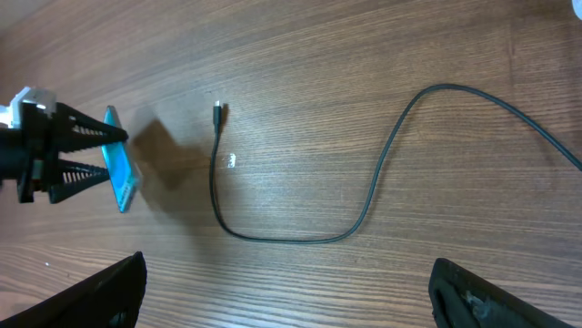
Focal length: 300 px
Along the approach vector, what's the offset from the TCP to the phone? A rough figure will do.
Roughly 25 centimetres.
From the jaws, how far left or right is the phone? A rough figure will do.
Left 20 centimetres.
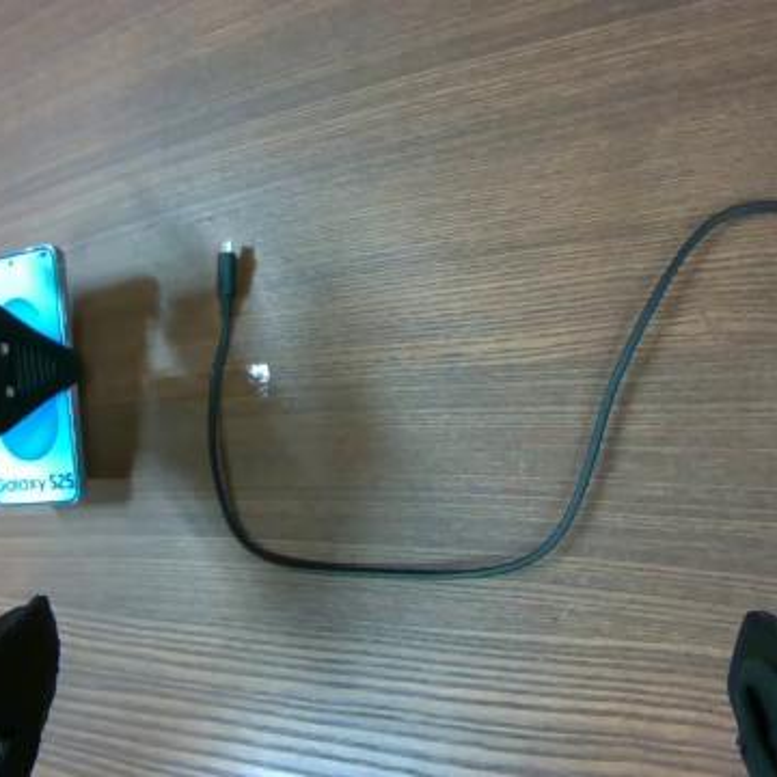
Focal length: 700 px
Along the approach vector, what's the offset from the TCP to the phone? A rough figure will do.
Roughly 31 centimetres.
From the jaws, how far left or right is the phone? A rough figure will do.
Left 21 centimetres.
